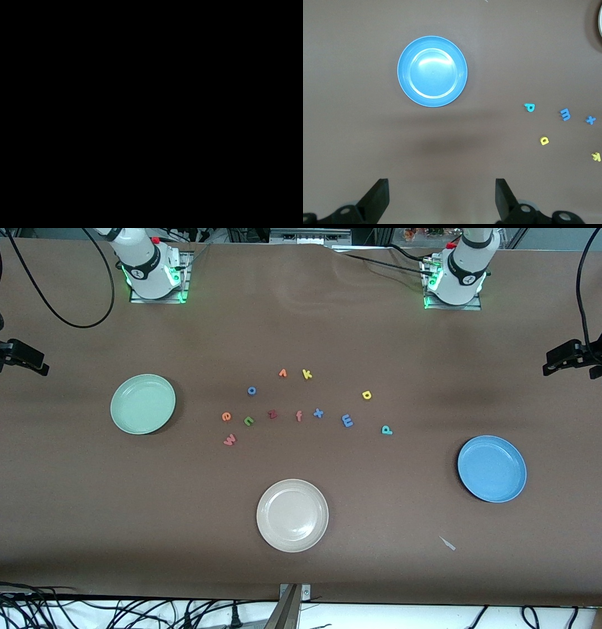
nearer the camera? the point at (343, 214) or the point at (337, 59) -> the point at (343, 214)
What depth does the camera see the blue plate near (432, 71) at? [centimeters] -> 53.0 cm
How far into the scene is the point at (526, 197), counting from the camera? [centimeters] -> 63.3 cm
Determine the distance from the blue plate near (432, 71) to the point at (512, 139). [centimeters] -> 33.1 cm
How far would I have to move to get from the point at (591, 116) to the point at (337, 59) in a straight line? [centimeters] -> 80.1 cm
How far back from the lens is the point at (399, 149)? [centimeters] -> 57.7 cm
How far is the point at (343, 214) located from the point at (526, 197)? [centimeters] -> 66.5 cm
what is distance of the point at (546, 102) to the camera
[centimeters] -> 56.8 cm
